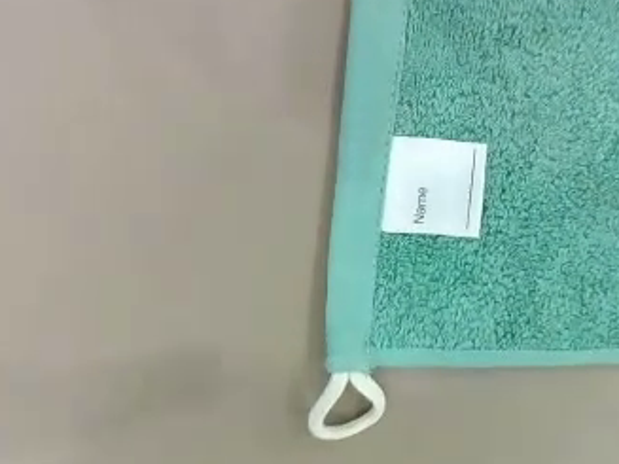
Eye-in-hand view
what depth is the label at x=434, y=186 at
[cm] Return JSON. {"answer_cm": 23}
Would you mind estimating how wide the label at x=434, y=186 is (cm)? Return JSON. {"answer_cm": 3}
